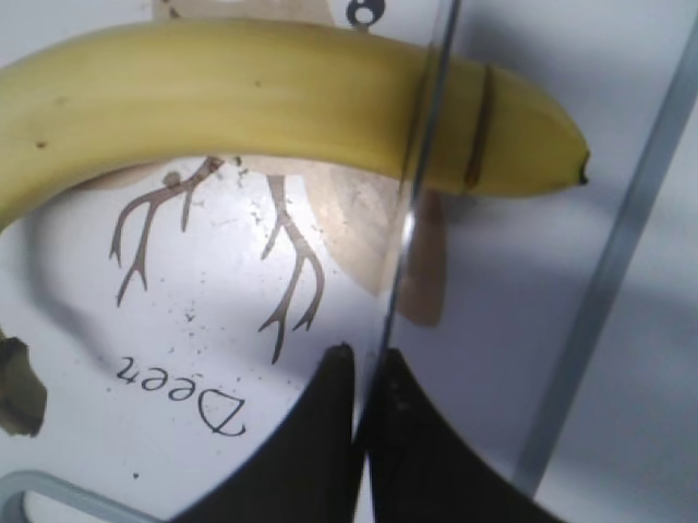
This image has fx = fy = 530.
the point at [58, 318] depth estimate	0.173 metres
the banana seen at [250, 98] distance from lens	0.127 metres
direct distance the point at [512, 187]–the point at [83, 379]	0.145 metres
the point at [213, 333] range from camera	0.168 metres
